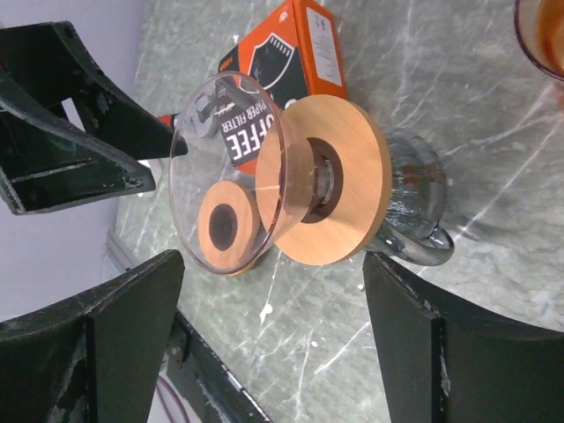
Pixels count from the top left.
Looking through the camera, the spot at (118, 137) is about 0.28 m away.
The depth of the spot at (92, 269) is 0.89 m.
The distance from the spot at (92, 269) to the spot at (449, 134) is 0.84 m.
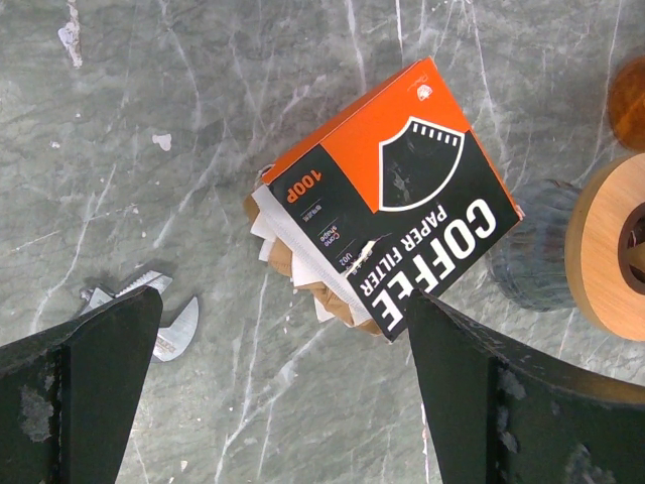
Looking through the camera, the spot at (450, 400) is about 0.11 m away.
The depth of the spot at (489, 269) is 0.37 m.
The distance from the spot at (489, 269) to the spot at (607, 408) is 0.33 m.
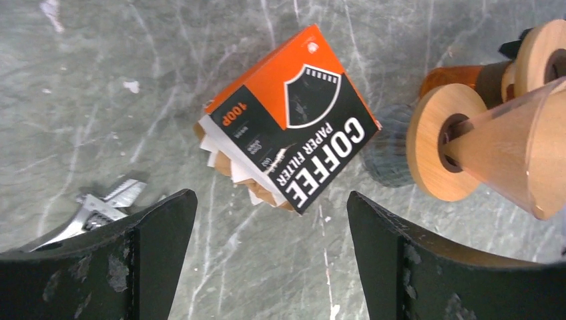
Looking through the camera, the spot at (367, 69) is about 0.37 m away.
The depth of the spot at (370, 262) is 0.11 m.
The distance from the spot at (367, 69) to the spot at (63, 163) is 0.34 m.
